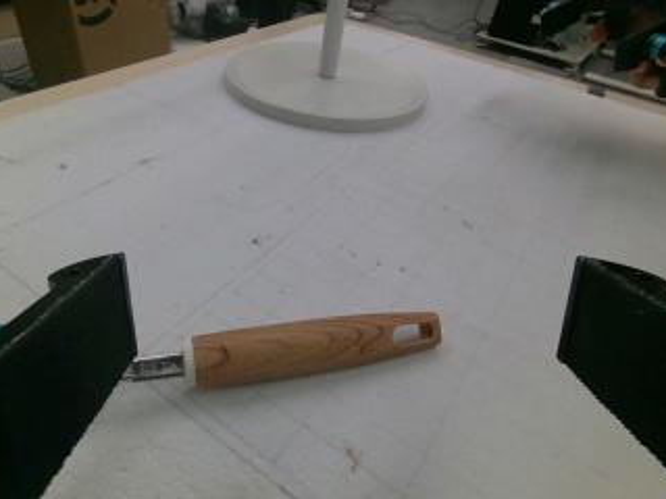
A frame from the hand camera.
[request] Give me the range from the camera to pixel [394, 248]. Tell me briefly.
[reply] The camera sees pixel [394, 248] at a depth of 28.5 cm.
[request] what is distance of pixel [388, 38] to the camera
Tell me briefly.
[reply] From where the picture was taken, pixel [388, 38] is about 65.6 cm away.
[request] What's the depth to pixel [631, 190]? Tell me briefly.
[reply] The range from the camera to pixel [631, 190] is 39.7 cm.
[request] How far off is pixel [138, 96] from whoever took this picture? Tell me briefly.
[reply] In this image, the depth of pixel [138, 96] is roughly 39.9 cm.
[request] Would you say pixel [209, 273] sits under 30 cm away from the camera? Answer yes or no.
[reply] yes
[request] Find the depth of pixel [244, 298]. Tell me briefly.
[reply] Along the camera's viewing axis, pixel [244, 298] is 23.3 cm out.
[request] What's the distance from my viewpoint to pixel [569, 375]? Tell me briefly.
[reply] The camera sees pixel [569, 375] at a depth of 22.7 cm.
